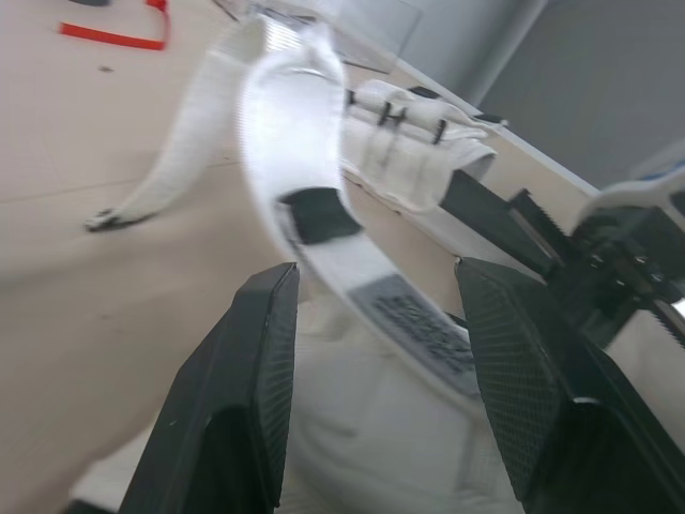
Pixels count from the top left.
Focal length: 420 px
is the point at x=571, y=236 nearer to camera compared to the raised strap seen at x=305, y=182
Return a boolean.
False
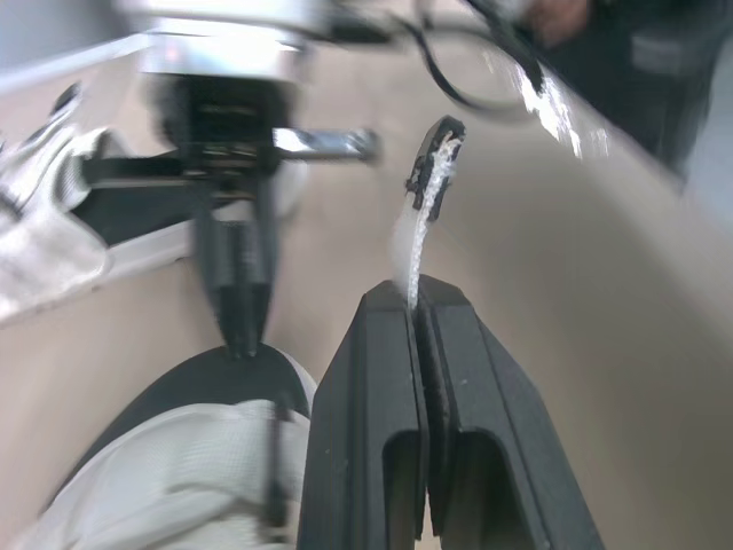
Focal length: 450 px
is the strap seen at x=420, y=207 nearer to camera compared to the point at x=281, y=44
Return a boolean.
True
